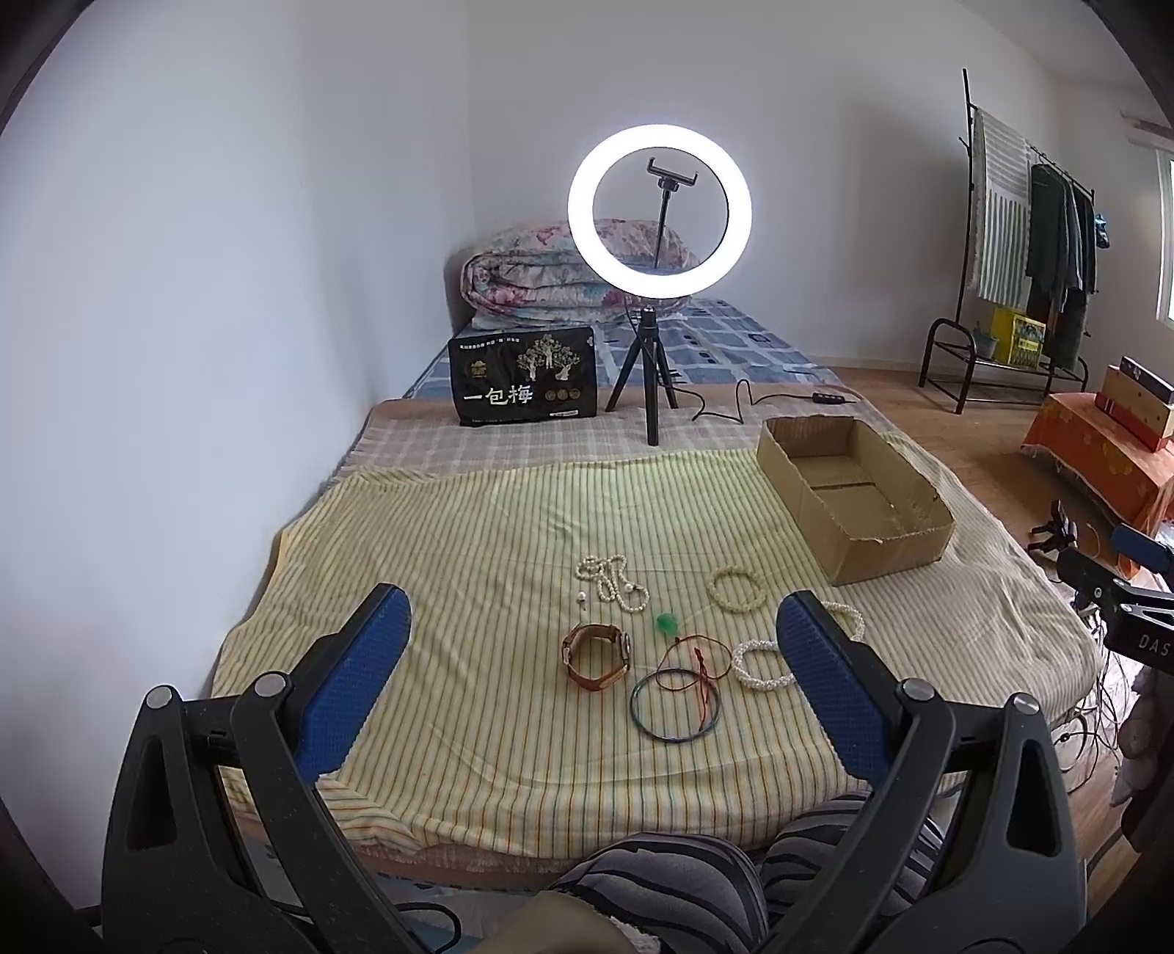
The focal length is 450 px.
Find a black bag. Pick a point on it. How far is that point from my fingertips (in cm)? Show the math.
Where the fingertips would meet: pixel (588, 581), depth ≈ 13.1 cm
Black bag: pixel (507, 376), depth ≈ 70.8 cm
Forward = object depth − fingertip depth = 70.8 − 13.1 = 57.7 cm
Right of the fingertips ≈ -13.0 cm
Down from the fingertips ≈ -17.5 cm
Total distance = √(forward² + right² + down²) = √(57.7² + (-13.0)² + (-17.5)²) = 61.7 cm
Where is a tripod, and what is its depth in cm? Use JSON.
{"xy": [646, 346], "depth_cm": 66.3}
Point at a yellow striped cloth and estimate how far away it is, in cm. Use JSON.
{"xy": [478, 746], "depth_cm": 28.0}
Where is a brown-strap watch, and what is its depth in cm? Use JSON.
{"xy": [593, 630], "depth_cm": 36.7}
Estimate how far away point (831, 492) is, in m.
0.530
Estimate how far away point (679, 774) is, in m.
0.258
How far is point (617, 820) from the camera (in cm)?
22.5
